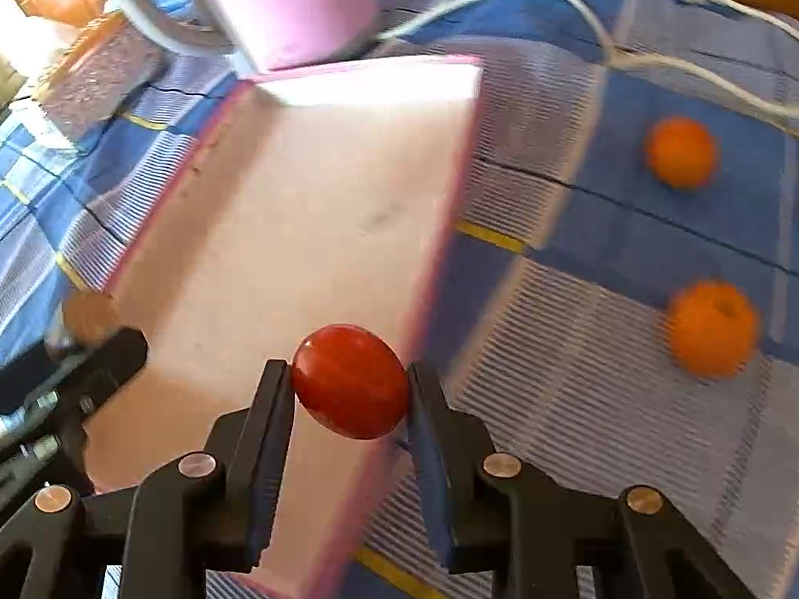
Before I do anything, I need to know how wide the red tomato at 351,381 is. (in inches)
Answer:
about 1.2 inches
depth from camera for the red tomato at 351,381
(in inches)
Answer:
about 4.2 inches
